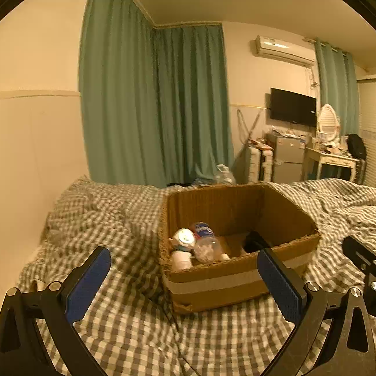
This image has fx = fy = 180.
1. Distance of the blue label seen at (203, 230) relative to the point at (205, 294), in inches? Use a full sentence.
The actual distance between the point at (205, 294) and the blue label seen at (203, 230) is close to 7.5 in.
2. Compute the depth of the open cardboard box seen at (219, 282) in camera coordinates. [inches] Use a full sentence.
The range from the camera to the open cardboard box seen at (219, 282) is 8.7 in.
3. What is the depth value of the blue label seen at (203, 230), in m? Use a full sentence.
The blue label seen at (203, 230) appears at a camera distance of 0.408 m.
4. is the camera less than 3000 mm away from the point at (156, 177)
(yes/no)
yes
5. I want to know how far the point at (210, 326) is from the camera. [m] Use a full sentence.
In this image, the depth of the point at (210, 326) is roughly 0.246 m.
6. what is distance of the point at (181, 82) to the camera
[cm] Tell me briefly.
The point at (181, 82) sits 212.1 cm from the camera.
